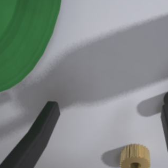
### How far off is the plate @ (x=4, y=8) from whoever took this picture?
[A] 16.6 centimeters
[B] 11.6 centimeters
[A]

### Give the depth of the gear @ (x=135, y=156) relative to the camera.
[A] 19.3 centimeters
[B] 12.9 centimeters
[A]

### does the camera sit more than 14 centimeters from pixel (x=56, y=68)
[A] Yes
[B] No
[A]

### At what distance from the camera does pixel (x=137, y=26) appear?
[A] 9.8 centimeters
[B] 22.9 centimeters
[C] 35.0 centimeters
[D] 15.0 centimeters
[D]

